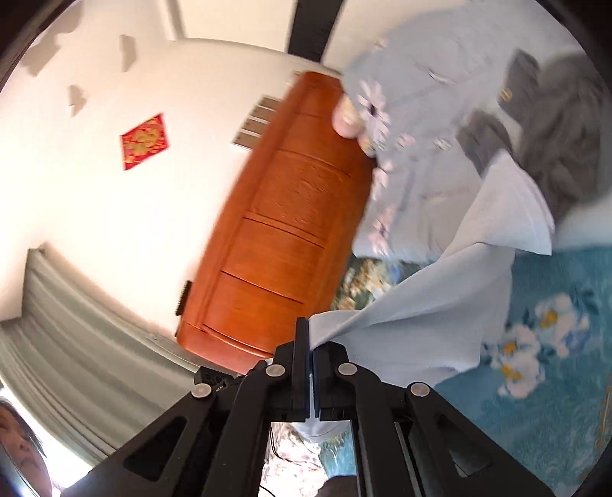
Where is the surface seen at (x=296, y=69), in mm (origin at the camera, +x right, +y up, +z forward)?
(-60, 1350, 1224)

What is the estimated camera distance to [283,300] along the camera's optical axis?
3.210 feet

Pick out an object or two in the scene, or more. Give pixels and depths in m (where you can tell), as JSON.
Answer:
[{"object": "wooden headboard", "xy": [291, 229], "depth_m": 1.000}, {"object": "bedspread", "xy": [536, 382]}]

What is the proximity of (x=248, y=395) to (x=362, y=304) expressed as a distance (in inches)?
28.26

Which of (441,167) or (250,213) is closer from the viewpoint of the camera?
(441,167)

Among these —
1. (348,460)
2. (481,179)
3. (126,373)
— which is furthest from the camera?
(126,373)

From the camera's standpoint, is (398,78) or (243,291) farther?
(243,291)

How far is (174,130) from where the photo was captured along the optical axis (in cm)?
108.2

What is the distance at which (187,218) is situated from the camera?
1.094 m

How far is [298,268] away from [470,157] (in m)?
0.769

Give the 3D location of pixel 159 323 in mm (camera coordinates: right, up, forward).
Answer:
(-773, -319, 1046)

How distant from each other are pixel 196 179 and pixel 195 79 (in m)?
0.817

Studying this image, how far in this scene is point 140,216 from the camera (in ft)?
3.431

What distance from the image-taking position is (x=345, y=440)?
1.534ft

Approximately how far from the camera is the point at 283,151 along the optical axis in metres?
1.033

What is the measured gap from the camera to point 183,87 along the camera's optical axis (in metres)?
1.085

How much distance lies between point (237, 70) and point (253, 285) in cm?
144.0

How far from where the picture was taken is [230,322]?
3.132 ft
